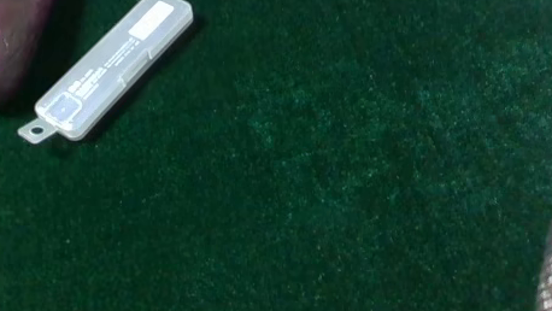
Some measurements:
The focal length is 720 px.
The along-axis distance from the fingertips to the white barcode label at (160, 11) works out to 38.6 cm.
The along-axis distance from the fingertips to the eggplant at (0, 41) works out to 34.2 cm.
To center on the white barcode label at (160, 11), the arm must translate left.
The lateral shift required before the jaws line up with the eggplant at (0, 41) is 15.0 cm to the left.
